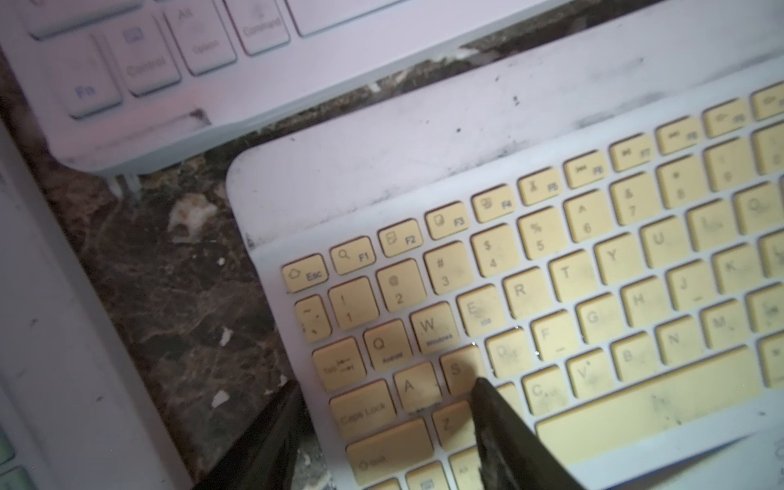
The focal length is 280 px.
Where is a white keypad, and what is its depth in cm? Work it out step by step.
Position in the image: (194, 21)
Edge pixels: (177, 43), (222, 23)
Span in the image = √((222 − 177)² + (43 − 23)²) = 49 px
Actual span ≈ 1.4 cm
Depth = focal length × actual span ÷ span in the image = 280 × 1.4 ÷ 49 = 8.0 cm
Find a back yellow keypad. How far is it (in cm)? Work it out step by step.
Position in the image: (584, 278)
Edge pixels: (517, 160), (605, 452)
Span in the image = √((605 − 517)² + (452 − 160)²) = 305 px
Actual span ≈ 10.1 cm
Depth = focal length × actual span ÷ span in the image = 280 × 10.1 ÷ 305 = 9.3 cm
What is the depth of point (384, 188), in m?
0.09
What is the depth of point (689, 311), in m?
0.10
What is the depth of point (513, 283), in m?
0.09
